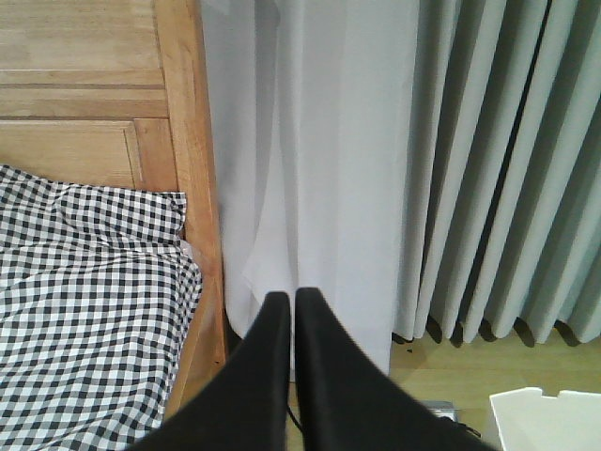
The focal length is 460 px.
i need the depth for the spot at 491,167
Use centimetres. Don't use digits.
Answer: one hundred seven centimetres
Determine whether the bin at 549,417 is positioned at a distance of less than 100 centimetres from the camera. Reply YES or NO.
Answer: YES
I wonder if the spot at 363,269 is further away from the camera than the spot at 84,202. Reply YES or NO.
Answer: YES
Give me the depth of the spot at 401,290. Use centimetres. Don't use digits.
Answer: one hundred twenty-five centimetres
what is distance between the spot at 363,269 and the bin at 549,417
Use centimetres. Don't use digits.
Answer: forty-six centimetres
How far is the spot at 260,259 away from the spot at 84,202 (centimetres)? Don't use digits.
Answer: thirty-nine centimetres
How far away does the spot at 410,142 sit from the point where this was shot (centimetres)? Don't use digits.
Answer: one hundred four centimetres
